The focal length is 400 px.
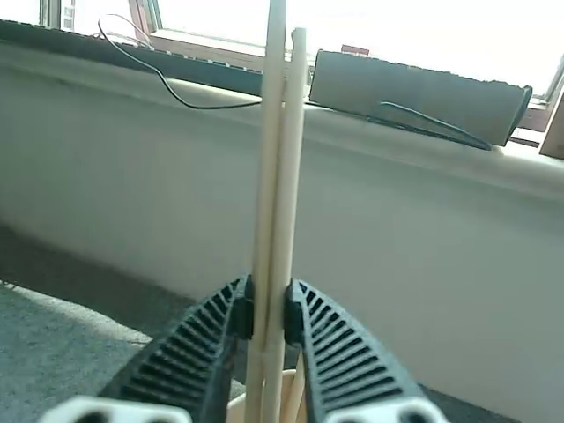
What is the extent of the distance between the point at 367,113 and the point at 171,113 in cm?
23.1

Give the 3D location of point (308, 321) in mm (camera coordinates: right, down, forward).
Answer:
(5, 29, 106)

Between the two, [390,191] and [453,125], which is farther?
[390,191]

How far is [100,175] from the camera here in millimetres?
527

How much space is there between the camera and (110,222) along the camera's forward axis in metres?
0.542

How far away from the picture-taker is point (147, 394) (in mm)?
78

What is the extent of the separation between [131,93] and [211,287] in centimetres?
25.0

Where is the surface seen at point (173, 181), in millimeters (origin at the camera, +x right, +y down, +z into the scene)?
(-147, -39, 492)

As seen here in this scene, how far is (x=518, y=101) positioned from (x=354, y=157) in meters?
0.150

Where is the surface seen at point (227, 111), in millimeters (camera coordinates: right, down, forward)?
(-64, -101, 398)

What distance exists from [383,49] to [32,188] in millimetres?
603

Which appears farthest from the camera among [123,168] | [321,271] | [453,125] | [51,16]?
[51,16]

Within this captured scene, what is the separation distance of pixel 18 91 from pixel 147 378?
590mm

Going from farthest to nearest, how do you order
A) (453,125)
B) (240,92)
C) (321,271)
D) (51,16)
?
(51,16) > (321,271) > (240,92) > (453,125)

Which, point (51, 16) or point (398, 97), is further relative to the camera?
point (51, 16)

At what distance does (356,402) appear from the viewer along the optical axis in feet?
0.259

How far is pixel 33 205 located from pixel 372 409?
64.7 cm

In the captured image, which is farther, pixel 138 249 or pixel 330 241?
pixel 138 249

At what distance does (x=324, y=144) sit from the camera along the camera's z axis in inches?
16.24

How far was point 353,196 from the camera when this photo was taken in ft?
1.372

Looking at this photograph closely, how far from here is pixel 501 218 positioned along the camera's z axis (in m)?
0.374

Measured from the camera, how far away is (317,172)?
0.424 m

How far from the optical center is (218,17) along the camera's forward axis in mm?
802
